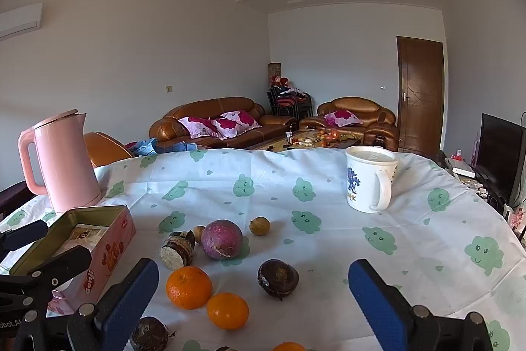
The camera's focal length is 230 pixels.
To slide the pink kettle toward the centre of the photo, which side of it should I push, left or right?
Left
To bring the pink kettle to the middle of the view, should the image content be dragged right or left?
Right
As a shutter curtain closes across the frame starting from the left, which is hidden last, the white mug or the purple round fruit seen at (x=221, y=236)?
The white mug
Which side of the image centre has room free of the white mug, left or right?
Left
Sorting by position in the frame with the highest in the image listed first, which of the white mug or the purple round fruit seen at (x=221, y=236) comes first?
The white mug
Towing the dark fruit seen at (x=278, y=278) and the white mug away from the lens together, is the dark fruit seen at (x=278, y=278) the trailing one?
Yes
